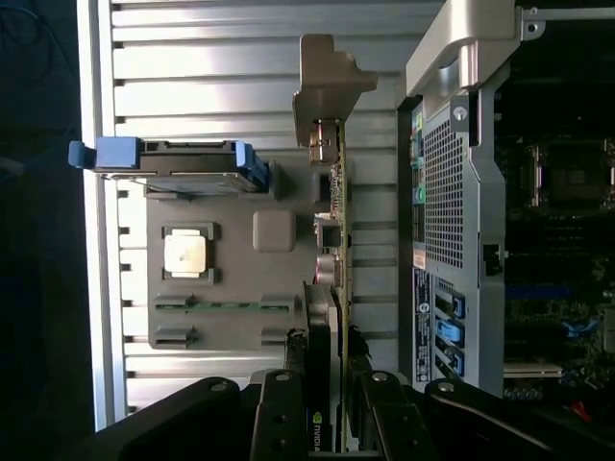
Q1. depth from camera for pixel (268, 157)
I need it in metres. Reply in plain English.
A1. From the lens, pixel (268, 157) is about 0.403 metres away.

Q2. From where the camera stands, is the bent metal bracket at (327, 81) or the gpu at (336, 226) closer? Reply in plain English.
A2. Comparing how far the bent metal bracket at (327, 81) and the gpu at (336, 226) are from the camera, the nearer is the bent metal bracket.

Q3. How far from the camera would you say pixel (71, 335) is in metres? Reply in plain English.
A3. The distance between the lens and pixel (71, 335) is 1.358 metres.

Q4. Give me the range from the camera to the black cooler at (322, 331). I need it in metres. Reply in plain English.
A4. From the look of it, the black cooler at (322, 331) is 0.134 metres from the camera.

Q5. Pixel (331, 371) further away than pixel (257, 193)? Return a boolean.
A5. false

